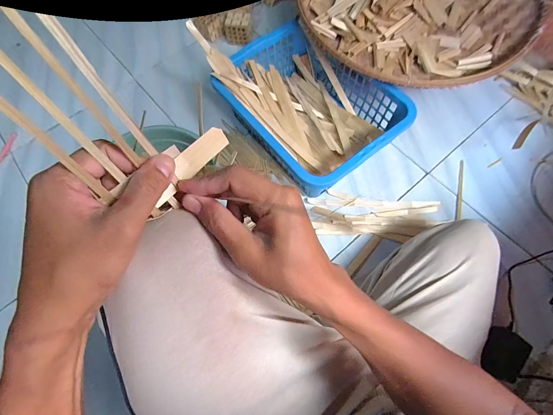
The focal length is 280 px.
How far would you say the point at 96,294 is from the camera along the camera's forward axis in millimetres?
180

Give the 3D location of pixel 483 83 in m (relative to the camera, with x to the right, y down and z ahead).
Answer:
(0.585, -0.349, 0.803)

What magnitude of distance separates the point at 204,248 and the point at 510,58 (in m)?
0.781

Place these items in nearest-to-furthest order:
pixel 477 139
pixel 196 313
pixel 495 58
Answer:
1. pixel 196 313
2. pixel 495 58
3. pixel 477 139

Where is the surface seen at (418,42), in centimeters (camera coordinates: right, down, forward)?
(33.1, -38.2, 66.0)

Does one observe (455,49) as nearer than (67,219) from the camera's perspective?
No

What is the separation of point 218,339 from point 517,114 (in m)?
0.940

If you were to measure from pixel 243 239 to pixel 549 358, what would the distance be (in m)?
0.709

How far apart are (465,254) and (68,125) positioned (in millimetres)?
584

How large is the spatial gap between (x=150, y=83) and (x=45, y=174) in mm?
787

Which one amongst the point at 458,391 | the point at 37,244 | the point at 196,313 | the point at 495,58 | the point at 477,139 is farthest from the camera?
the point at 477,139

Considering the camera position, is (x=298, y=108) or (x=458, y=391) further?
(x=298, y=108)

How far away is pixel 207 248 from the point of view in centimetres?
22.3

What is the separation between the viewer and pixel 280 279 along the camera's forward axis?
21.8 centimetres

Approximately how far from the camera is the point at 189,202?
0.225 metres

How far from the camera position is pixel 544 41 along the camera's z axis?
0.821 metres

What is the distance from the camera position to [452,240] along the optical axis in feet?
1.711

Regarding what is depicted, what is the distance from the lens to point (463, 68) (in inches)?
25.75

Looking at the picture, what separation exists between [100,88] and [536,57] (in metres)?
1.174

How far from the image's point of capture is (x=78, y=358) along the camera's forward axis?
19.8 centimetres

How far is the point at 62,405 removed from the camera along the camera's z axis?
194 millimetres

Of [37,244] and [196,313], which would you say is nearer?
[37,244]

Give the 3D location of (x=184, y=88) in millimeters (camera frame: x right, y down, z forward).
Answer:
(-269, -346, 829)
